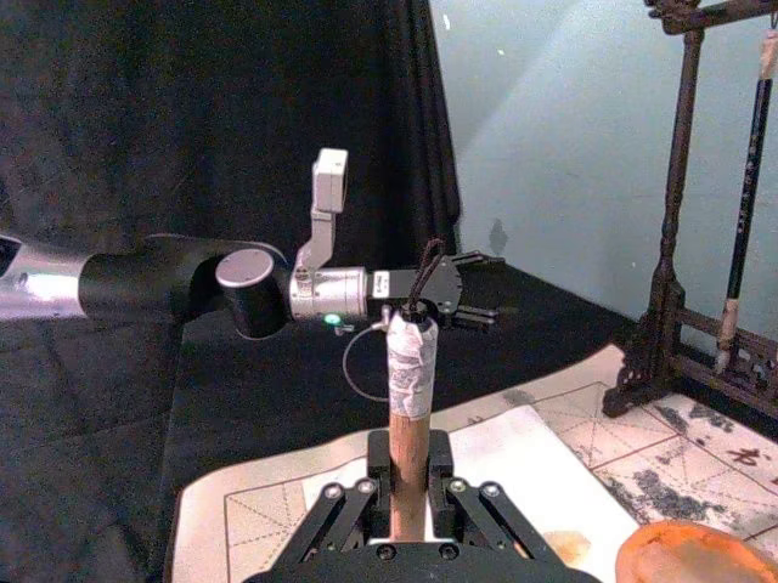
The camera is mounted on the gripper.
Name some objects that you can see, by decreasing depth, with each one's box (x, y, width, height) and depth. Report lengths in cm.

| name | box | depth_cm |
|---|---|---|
| black curtain | [0, 0, 458, 582] | 82.7 |
| white paper sheet | [303, 406, 334, 177] | 39.4 |
| calligraphy practice mat | [592, 395, 186, 161] | 38.6 |
| orange plate | [616, 521, 162, 62] | 30.6 |

